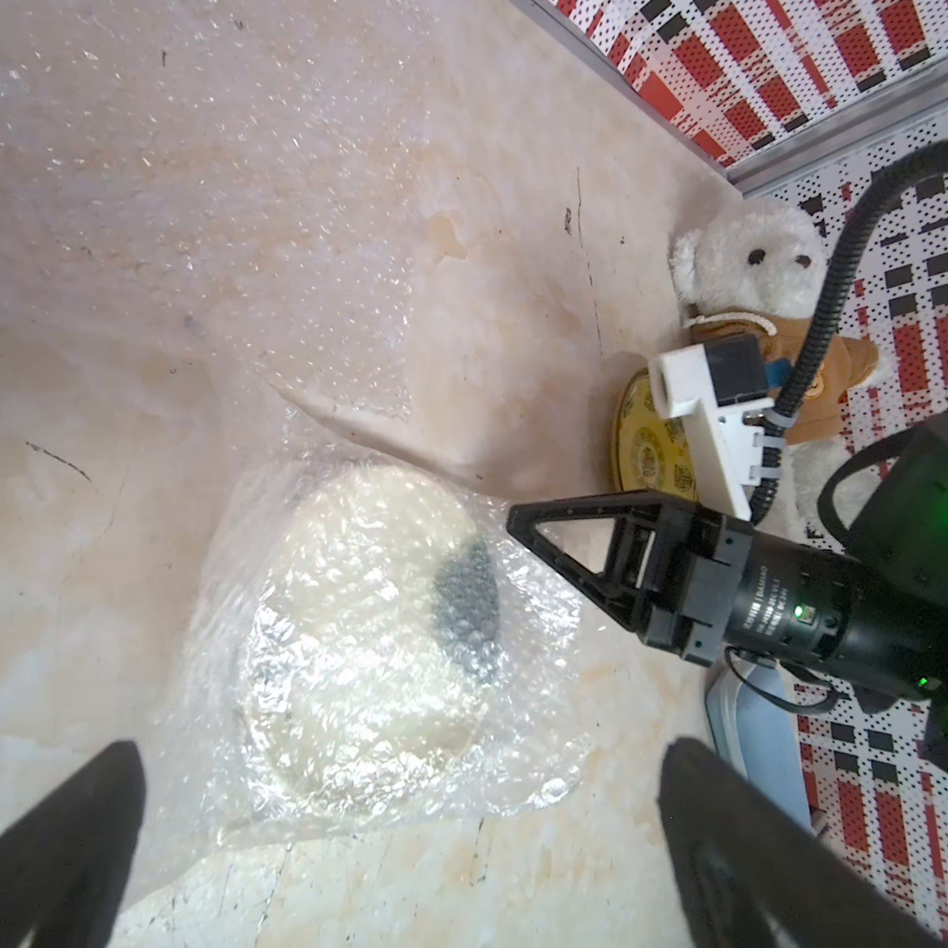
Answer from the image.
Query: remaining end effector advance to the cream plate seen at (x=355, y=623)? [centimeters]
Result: around 14 cm
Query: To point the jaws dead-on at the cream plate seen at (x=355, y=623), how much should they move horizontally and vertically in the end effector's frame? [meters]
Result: left: 0.02 m, down: 0.10 m
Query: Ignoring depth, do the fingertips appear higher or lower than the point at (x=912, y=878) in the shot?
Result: higher
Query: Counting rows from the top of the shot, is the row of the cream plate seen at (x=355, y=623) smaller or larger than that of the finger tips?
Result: smaller
